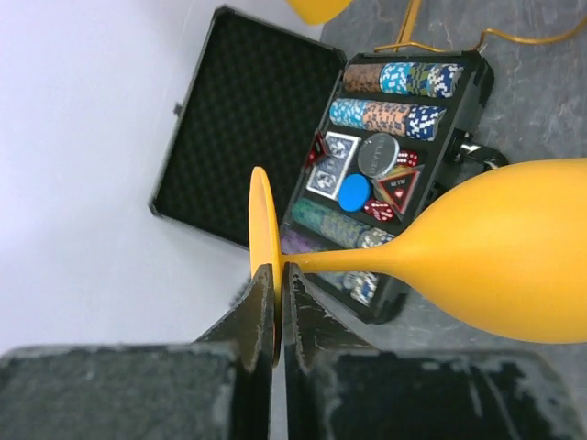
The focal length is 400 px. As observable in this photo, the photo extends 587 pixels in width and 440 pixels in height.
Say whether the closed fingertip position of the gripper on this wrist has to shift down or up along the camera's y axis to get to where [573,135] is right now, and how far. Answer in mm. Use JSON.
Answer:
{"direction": "up", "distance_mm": 104}

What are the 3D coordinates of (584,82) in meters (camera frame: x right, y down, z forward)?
(0.292, -0.138, 0.398)

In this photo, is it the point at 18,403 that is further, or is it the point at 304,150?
the point at 304,150

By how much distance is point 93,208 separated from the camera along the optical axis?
58.5 cm

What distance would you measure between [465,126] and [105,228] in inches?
20.40

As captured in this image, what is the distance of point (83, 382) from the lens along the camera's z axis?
31mm

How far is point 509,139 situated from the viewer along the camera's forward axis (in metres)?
0.441

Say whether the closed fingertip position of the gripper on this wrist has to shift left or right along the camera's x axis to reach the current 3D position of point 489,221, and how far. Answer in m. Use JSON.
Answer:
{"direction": "right", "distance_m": 0.074}

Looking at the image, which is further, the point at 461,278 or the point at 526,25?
the point at 526,25

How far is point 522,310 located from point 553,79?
387 mm

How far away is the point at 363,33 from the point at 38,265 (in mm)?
616

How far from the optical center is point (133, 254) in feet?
2.073

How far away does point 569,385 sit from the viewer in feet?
1.166

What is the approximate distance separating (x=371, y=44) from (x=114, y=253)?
20.69 inches

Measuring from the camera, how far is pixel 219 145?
0.617m

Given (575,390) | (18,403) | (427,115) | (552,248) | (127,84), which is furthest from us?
(127,84)

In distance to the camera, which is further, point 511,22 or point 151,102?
point 151,102

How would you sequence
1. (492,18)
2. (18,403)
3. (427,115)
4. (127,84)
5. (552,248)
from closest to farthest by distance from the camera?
(18,403), (552,248), (427,115), (492,18), (127,84)

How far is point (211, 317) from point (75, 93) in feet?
1.418

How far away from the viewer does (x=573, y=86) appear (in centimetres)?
40.5

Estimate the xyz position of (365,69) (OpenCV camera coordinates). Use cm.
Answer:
(9.7, -20.5, 53.8)

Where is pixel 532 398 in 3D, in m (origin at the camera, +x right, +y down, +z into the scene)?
(0.019, 0.014, 0.031)

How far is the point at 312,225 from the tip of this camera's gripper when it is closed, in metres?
0.405

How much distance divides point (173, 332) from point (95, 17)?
0.507m

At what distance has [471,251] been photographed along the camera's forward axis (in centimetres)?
14.2

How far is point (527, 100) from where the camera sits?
0.436 metres

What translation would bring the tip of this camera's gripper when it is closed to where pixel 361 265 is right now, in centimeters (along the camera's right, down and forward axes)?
(3.0, -0.2, 0.4)
